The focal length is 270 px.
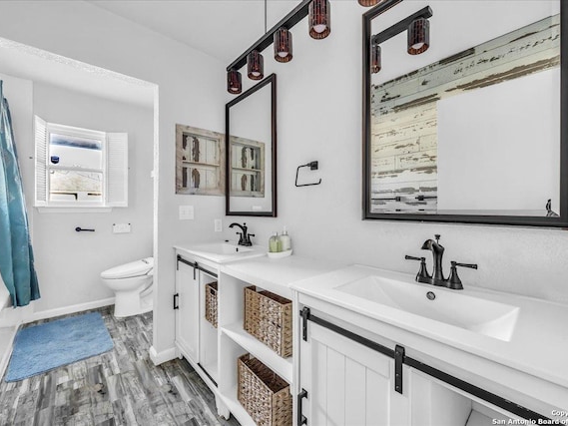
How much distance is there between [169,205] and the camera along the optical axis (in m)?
2.14

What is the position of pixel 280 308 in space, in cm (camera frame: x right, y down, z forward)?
(-2, 43, 119)

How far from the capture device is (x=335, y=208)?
60.8 inches

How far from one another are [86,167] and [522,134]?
392 centimetres

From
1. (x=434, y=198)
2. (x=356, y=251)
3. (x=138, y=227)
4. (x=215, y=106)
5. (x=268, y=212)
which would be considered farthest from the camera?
(x=138, y=227)

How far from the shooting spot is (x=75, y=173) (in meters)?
3.15

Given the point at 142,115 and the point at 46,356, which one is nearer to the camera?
the point at 46,356

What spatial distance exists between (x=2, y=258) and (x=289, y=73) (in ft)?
8.35

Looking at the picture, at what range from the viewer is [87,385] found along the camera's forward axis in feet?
5.99

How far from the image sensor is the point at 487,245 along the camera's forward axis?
1.01m

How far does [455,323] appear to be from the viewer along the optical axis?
948 mm

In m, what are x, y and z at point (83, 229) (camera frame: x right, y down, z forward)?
(-2.26, 0.19, 3.04)

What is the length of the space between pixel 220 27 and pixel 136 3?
1.81 ft

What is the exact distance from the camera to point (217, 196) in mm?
2406

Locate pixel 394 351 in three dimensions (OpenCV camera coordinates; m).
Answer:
(0.31, 0.39, 0.74)

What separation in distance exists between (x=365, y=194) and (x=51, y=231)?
3.31 metres

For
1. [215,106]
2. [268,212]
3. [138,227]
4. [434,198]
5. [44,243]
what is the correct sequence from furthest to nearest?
[138,227], [44,243], [215,106], [268,212], [434,198]

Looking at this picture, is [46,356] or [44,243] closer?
[46,356]

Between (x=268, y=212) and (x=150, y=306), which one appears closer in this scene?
(x=268, y=212)

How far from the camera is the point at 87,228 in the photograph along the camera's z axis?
308cm

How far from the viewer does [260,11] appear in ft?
6.06

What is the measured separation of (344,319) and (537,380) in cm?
46

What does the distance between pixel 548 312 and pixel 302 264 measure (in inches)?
39.0
